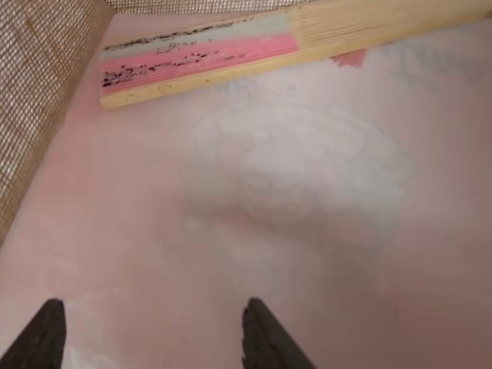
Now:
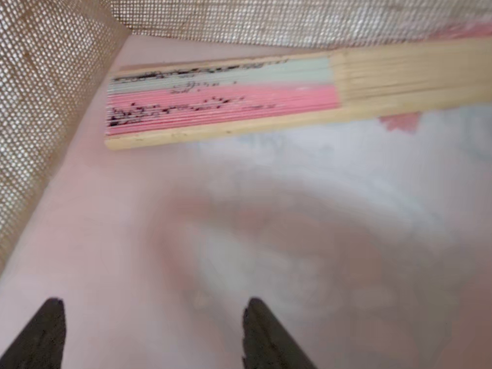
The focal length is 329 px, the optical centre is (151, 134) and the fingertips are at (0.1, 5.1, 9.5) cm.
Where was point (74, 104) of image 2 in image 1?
[70, 69]
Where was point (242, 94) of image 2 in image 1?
[216, 49]
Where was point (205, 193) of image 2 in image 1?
[191, 136]
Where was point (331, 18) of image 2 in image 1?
out of view
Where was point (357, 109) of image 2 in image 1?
[312, 49]
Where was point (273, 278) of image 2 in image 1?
[253, 197]
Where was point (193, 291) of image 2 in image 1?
[185, 215]
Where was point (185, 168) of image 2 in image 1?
[172, 117]
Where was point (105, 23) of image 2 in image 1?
[93, 1]
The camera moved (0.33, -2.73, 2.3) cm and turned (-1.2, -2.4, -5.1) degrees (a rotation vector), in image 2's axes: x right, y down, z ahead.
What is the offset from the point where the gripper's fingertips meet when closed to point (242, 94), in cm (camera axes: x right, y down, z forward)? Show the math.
Match in image 1: (216, 49)
Lens distortion: small, but non-square pixels can throw off triangulation
Depth by eye ≈ 15.6 cm
Right of the camera ≈ 4.3 cm
Down from the camera ≈ -1.7 cm
Offset = (right, down, depth) - fingertips = (4.3, -1.7, 15.6) - (0.1, 5.1, 9.5) = (4.2, -6.8, 6.1) cm
Would closing now pinch that exact spot? no
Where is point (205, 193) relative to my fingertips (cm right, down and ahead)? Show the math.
Match in image 1: (191, 136)
Lens distortion: small
Corrected for the turn = (191, 136) rotated by (1.2, 2.4, 5.1) degrees = (205, 133)
Parallax in y = 133 - 193 = -60 px
Pixels from centre = 133 - 134 = -1 px
Depth = (focal length × move down - pixels from centre × move ahead) / parallax = (329 × (-2.73) - (-1) × 2.3) / (-60) = (-898.17 - (-2.3)) / (-60) = -895.87 / (-60) = 14.9 cm
Right of the camera ≈ 2.4 cm
Down from the camera ≈ 2.5 cm
Offset = (right, down, depth) - fingertips = (2.4, 2.5, 14.9) - (0.1, 5.1, 9.5) = (2.3, -2.6, 5.4) cm
Would closing now pinch that exact spot? no
